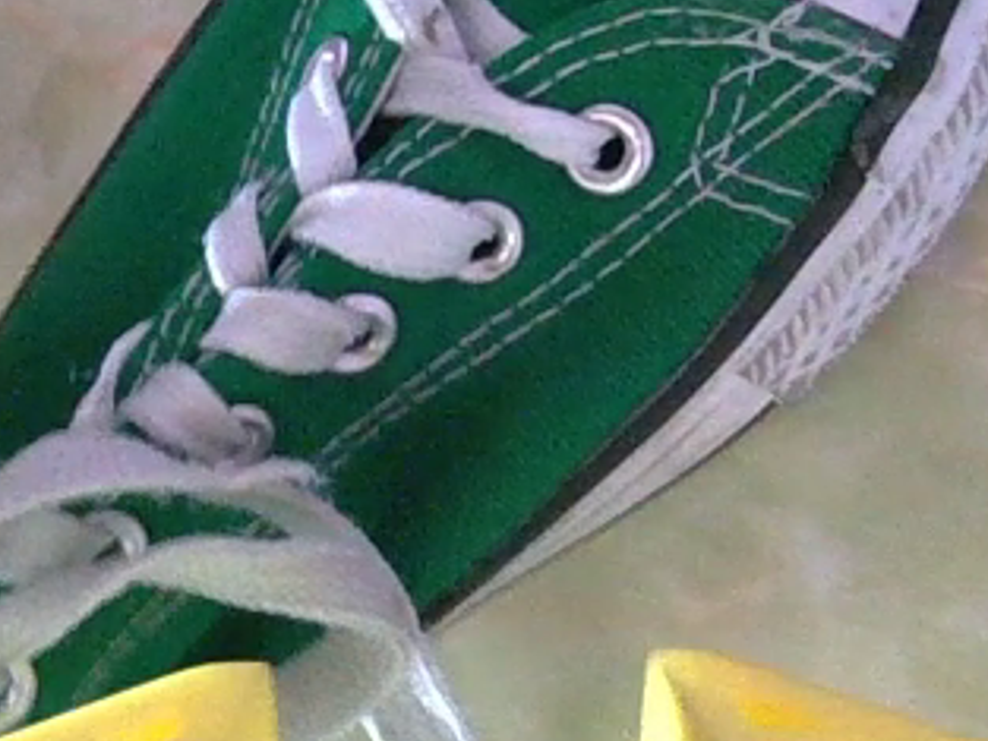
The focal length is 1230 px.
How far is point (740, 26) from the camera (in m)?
0.121
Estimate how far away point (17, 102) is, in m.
0.209
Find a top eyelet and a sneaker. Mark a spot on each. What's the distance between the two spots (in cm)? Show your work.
Top eyelet: pixel (623, 162), depth ≈ 12.2 cm
Sneaker: pixel (579, 105), depth ≈ 12.5 cm
Difference in the image plane ≈ 0.7 cm
Depth difference = 12.5 − 12.2 = 0.3 cm
Straight-line distance = √(difference in the image plane² + depth difference²) = √(0.7² + 0.3²) = 0.8 cm
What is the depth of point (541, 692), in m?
0.154
